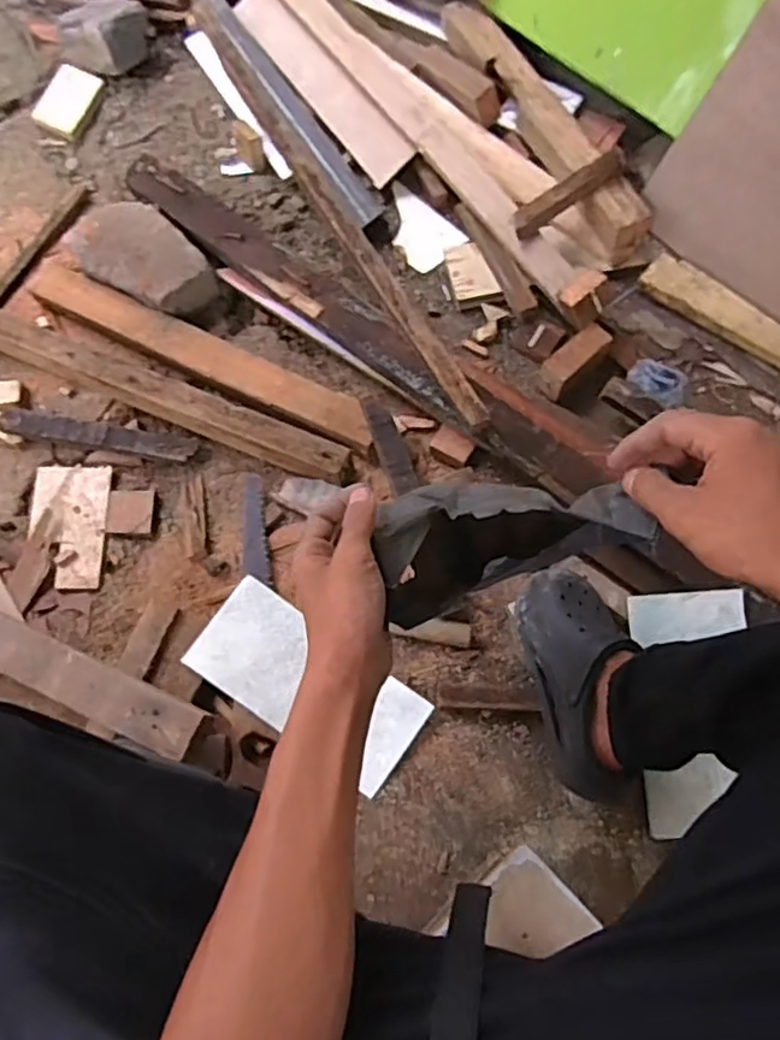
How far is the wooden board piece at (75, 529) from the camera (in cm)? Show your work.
Endpoints: (75, 466), (63, 591)
True size ≈ 17.3 cm
Size in the image = √((75 - 63)² + (591 - 466)²) = 126 px
Focal length ≈ 690 px
Depth = focal length × true size / size in the image = 690 × 17.3 / 126 = 94.7 cm
